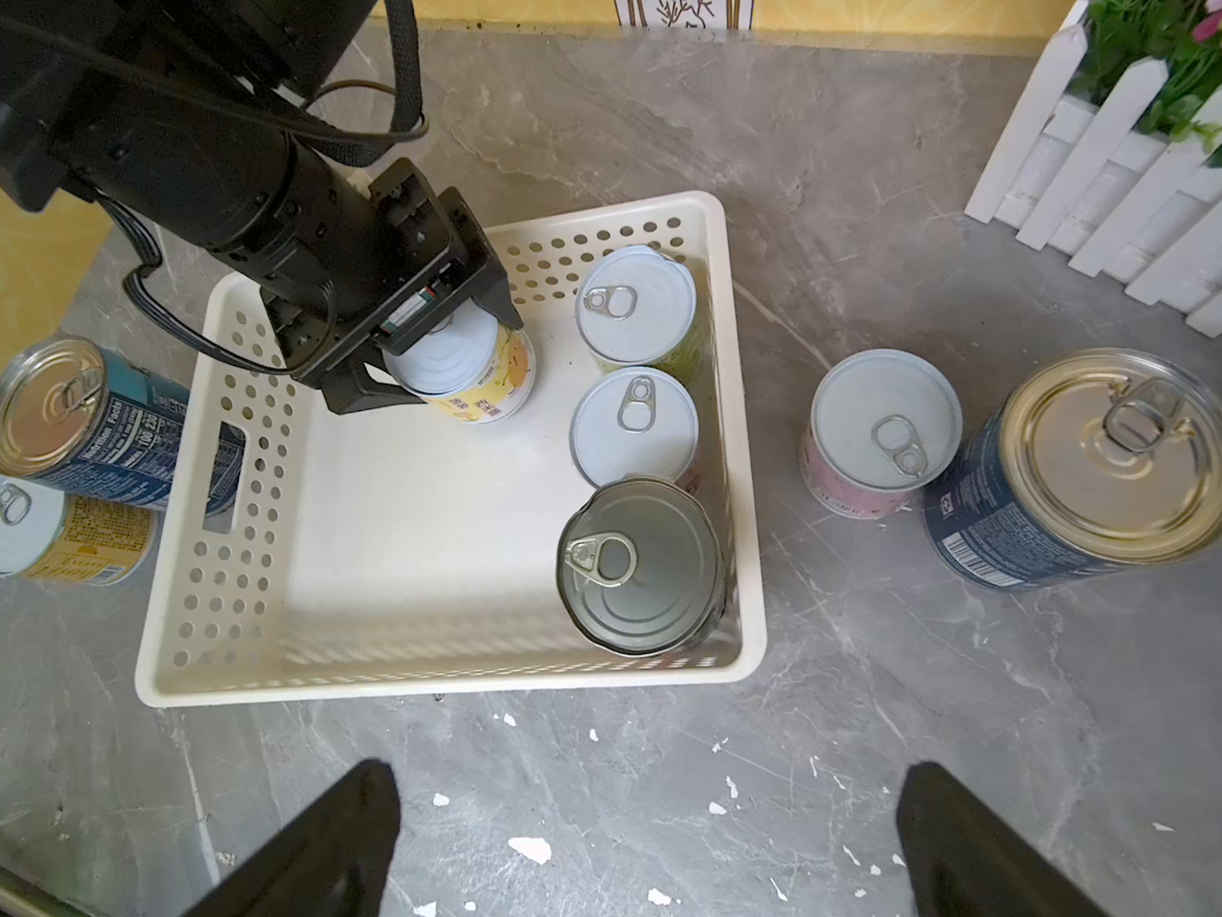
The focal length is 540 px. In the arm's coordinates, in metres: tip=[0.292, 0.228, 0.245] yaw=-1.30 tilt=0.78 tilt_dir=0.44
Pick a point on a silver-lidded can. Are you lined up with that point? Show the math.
Silver-lidded can: pixel (638, 564)
Where the gripper would land if lowered vertically: (702, 702)
Error right in the picture: about -0.020 m
Error up in the picture: about 0.059 m
Picture right, in the arm's axes = (cos(yaw), sin(yaw)) = (cos(-1.30), sin(-1.30)) = (0.267, -0.964)
Picture up, in the arm's axes = (-sin(yaw), cos(yaw)) = (0.964, 0.267)
Move = error right * picture right + error up * picture up = -0.020 * (0.267, -0.964) + 0.059 * (0.964, 0.267) = (0.052, 0.035) m
New position = tip + move = (0.292, 0.228) + (0.052, 0.035) = (0.344, 0.263) m
Distance to move = sqrt(0.052^2 + 0.035^2) = 0.063 m
Lined up (within 0.02 m)? 0.063 >= 0.02, so no
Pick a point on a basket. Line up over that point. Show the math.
Basket: pixel (436, 686)
Where the gripper would land if lowered vertically: (702, 702)
Error right in the picture: about -0.125 m
Error up in the picture: about 0.010 m
Picture right, in the arm's axes = (cos(yaw), sin(yaw)) = (cos(-1.30), sin(-1.30)) = (0.267, -0.964)
Picture up, in the arm's axes = (-sin(yaw), cos(yaw)) = (0.964, 0.267)
Move = error right * picture right + error up * picture up = -0.125 * (0.267, -0.964) + 0.010 * (0.964, 0.267) = (-0.024, 0.123) m
New position = tip + move = (0.292, 0.228) + (-0.024, 0.123) = (0.268, 0.351) m
Distance to move = sqrt((-0.024)^2 + 0.123^2) = 0.125 m
Lined up before the move (within 0.02 m)? 0.125 >= 0.02, so no
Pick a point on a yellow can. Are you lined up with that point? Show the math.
Yellow can: pixel (476, 378)
Where the gripper would land if lowered vertically: (702, 702)
Error right in the picture: about -0.124 m
Error up in the picture: about 0.170 m
Picture right, in the arm's axes = (cos(yaw), sin(yaw)) = (cos(-1.30), sin(-1.30)) = (0.267, -0.964)
Picture up, in the arm's axes = (-sin(yaw), cos(yaw)) = (0.964, 0.267)
Move = error right * picture right + error up * picture up = -0.124 * (0.267, -0.964) + 0.170 * (0.964, 0.267) = (0.131, 0.165) m
New position = tip + move = (0.292, 0.228) + (0.131, 0.165) = (0.423, 0.393) m
Distance to move = sqrt(0.131^2 + 0.165^2) = 0.211 m
Lined up (within 0.02 m)? 0.211 >= 0.02, so no
